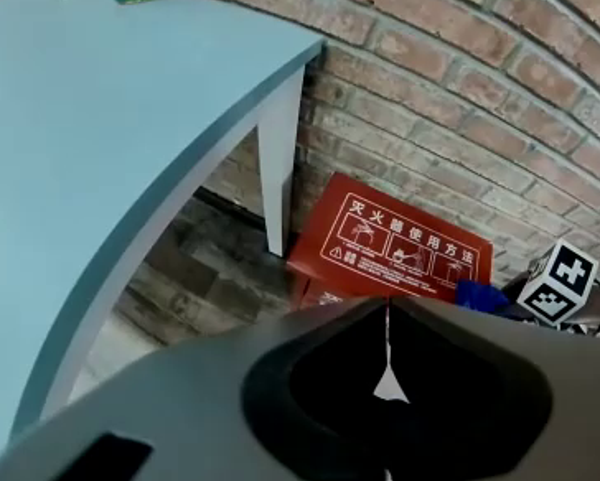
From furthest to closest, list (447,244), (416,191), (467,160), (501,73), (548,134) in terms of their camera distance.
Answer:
(416,191) → (447,244) → (467,160) → (548,134) → (501,73)

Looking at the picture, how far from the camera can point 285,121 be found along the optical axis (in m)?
0.377

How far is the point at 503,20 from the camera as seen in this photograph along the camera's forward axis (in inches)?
5.69

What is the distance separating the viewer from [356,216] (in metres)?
0.424

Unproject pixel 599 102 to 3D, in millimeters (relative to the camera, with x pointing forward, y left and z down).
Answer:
(137, -390, -167)

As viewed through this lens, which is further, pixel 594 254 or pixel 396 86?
pixel 594 254

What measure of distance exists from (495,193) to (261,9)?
1.729 feet

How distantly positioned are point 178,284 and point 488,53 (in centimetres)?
105.2

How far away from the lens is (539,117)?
210mm

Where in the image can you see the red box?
(394, 244)

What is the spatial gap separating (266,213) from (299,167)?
0.555 ft

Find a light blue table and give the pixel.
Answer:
(12,135)

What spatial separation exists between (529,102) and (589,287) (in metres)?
0.263

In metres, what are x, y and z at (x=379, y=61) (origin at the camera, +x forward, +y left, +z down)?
(0.276, -0.097, -0.248)

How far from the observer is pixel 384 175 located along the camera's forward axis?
1.537 ft

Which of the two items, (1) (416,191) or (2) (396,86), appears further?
(1) (416,191)

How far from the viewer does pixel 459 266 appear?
40.0 centimetres

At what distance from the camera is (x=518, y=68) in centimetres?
17.8

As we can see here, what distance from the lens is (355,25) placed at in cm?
24.9
